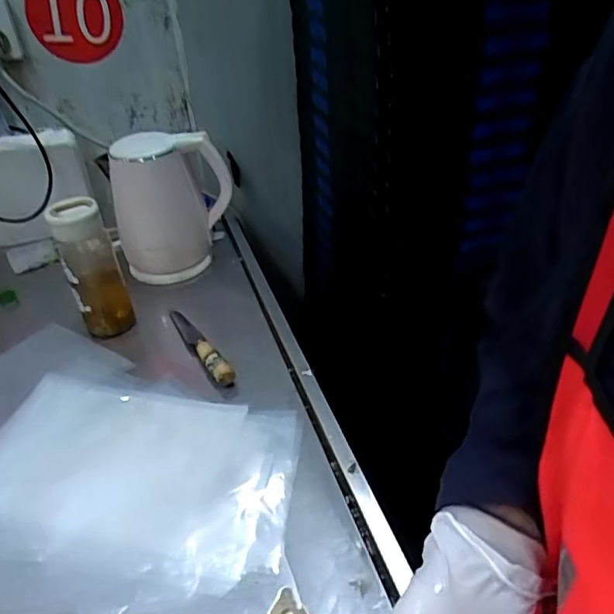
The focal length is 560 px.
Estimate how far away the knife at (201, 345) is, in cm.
80.0
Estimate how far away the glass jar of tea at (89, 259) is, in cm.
81.6
